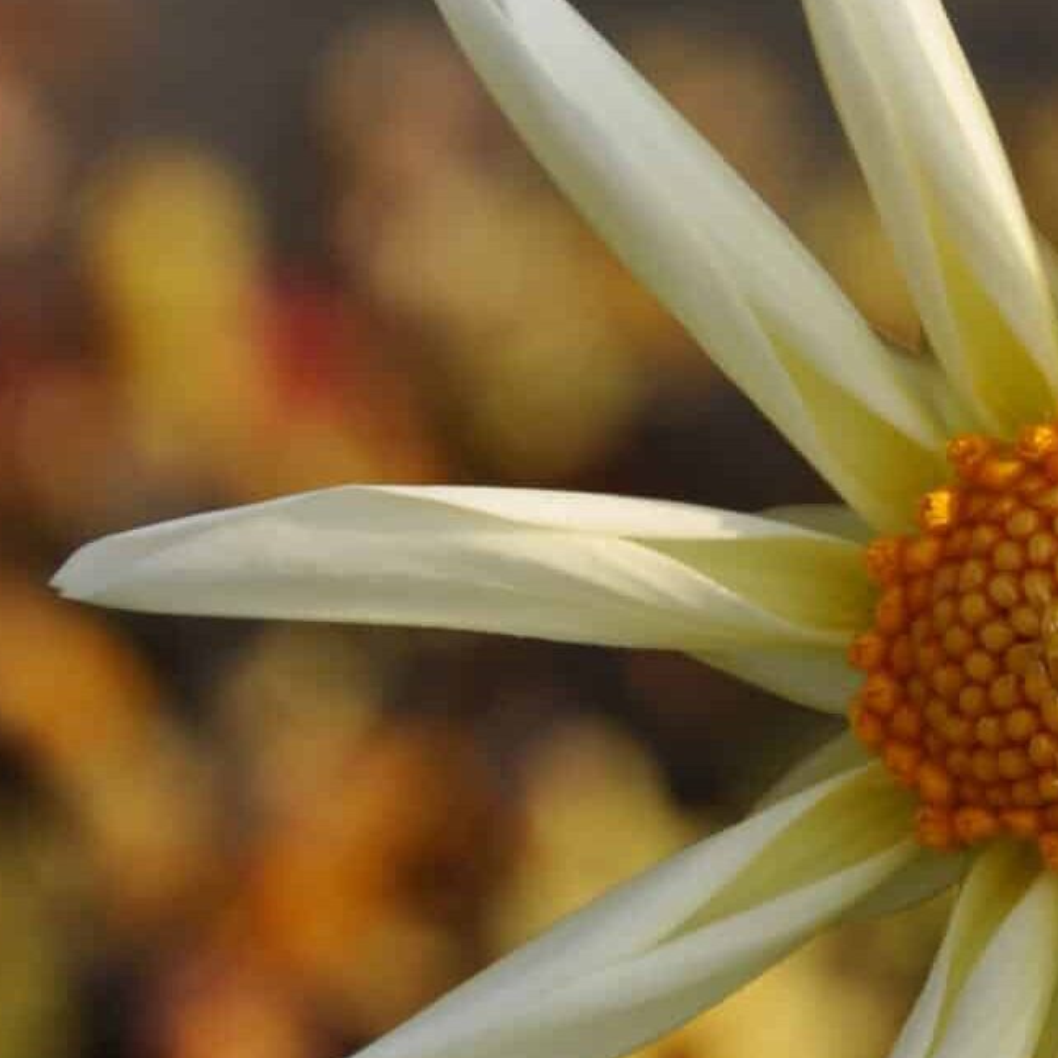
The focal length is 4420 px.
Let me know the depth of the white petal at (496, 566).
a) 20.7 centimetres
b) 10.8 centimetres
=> a
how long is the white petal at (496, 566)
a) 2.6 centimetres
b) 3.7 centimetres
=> b
